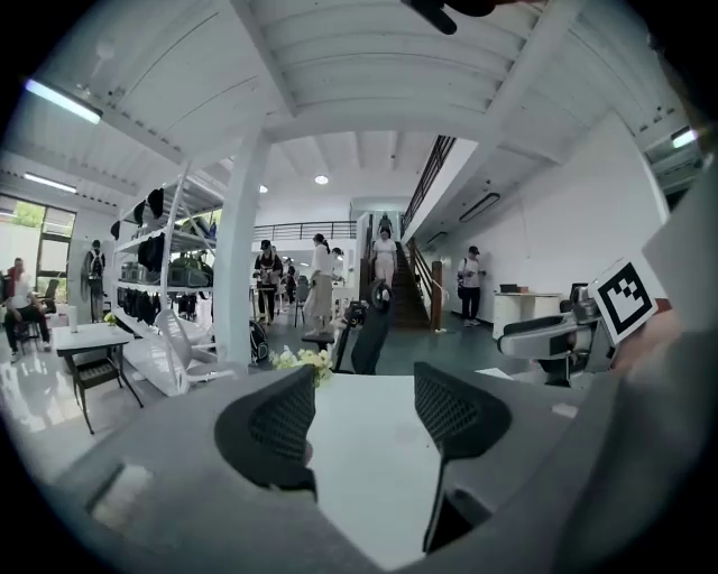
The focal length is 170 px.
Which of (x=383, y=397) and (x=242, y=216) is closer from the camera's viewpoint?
(x=383, y=397)

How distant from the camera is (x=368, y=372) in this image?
0.870m

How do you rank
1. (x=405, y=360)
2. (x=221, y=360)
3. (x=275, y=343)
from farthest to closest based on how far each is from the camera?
(x=275, y=343) > (x=405, y=360) > (x=221, y=360)

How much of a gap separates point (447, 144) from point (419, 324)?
335.9 centimetres

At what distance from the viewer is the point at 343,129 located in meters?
1.332

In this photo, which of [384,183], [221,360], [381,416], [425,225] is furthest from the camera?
[384,183]

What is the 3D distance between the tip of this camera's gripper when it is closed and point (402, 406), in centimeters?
42.0

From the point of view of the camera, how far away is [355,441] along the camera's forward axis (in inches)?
11.25

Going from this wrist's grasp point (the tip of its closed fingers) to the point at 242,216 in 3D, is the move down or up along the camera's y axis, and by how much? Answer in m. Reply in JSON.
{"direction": "up", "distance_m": 0.654}

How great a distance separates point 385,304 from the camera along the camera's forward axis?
0.852 m

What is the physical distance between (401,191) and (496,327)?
593.2 cm

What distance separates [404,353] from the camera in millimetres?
1978

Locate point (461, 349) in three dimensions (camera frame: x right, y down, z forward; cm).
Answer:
(133.3, 86.9, 202.0)

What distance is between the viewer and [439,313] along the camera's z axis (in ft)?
9.643

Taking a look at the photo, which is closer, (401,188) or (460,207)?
(460,207)

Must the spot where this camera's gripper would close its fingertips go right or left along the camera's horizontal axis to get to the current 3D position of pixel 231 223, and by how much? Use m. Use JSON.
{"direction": "left", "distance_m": 1.116}

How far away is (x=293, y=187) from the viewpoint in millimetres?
6023

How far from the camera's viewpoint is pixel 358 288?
3068 mm

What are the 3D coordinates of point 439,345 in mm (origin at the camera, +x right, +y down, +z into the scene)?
(1078, 860, 2195)

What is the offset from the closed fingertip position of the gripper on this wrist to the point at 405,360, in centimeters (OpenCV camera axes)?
(48.0, 80.5, 169.1)

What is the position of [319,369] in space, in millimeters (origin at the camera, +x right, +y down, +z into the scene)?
(-142, 280, 518)

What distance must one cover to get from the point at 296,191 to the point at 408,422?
750.1 centimetres

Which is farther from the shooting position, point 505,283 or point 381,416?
point 505,283

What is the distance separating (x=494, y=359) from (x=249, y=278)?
276.5 cm

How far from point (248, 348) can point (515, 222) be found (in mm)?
4197

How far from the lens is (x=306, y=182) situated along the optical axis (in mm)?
6009

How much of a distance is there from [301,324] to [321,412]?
9.833 feet
